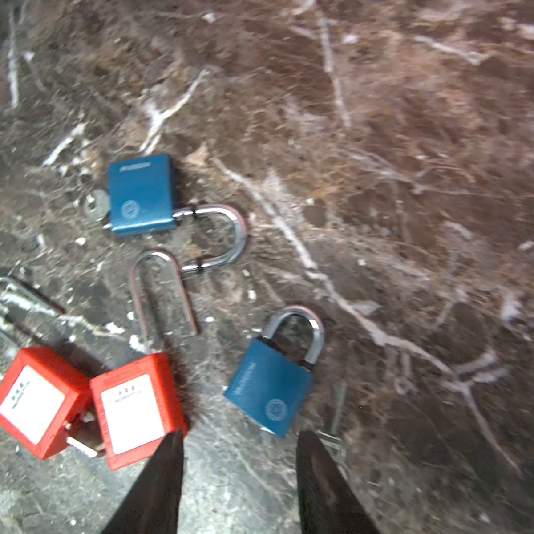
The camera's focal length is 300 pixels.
Which side of the red lock at <138, 405> is the blue padlock at <271, 382> on in the image, left or right? right
Is the blue padlock at <271, 382> more than 2 cm in width? Answer yes or no. yes
